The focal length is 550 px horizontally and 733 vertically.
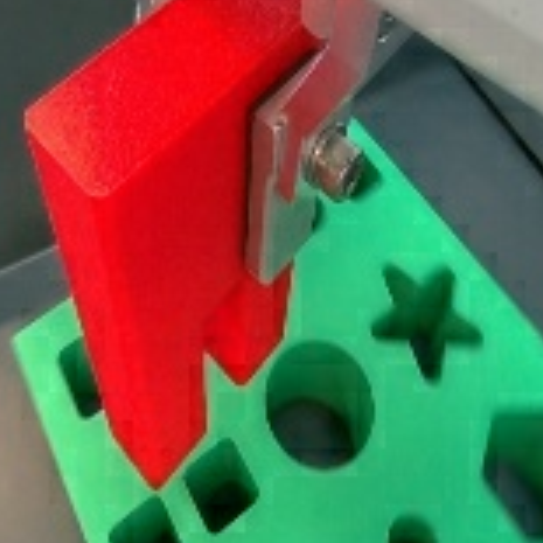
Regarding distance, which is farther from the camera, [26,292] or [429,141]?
[429,141]

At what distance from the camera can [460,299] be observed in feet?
0.987

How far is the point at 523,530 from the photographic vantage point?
29.4 centimetres

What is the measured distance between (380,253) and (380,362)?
52mm

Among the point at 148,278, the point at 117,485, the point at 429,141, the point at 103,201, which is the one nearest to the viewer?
the point at 103,201

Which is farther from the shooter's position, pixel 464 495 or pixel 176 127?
pixel 464 495

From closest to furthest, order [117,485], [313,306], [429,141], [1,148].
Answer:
[117,485], [313,306], [1,148], [429,141]

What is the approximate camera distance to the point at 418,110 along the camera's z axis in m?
0.438

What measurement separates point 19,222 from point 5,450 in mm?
113

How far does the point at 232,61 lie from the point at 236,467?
0.605ft

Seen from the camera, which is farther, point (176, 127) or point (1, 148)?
point (1, 148)

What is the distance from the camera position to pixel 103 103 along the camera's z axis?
11.4cm

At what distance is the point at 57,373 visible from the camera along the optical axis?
0.870 ft

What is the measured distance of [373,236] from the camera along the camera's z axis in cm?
31.7

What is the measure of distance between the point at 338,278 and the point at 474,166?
16.8 centimetres

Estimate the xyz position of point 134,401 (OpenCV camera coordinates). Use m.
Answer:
(-0.039, 0.028, 0.153)

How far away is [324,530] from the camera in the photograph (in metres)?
0.241

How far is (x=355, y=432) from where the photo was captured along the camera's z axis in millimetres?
300

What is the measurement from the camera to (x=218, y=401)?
0.868ft

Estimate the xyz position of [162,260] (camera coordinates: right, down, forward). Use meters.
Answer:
(-0.026, -0.002, 0.127)

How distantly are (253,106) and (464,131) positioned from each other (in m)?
0.344

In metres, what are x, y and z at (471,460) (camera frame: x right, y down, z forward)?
(0.092, 0.066, 0.261)

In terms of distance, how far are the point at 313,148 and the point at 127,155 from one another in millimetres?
42
